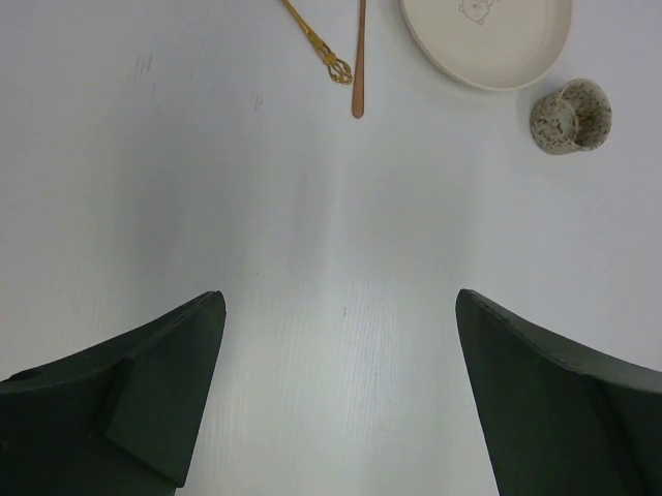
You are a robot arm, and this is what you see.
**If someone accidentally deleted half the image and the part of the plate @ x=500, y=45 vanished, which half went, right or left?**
right

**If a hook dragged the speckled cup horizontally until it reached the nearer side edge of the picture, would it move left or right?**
right

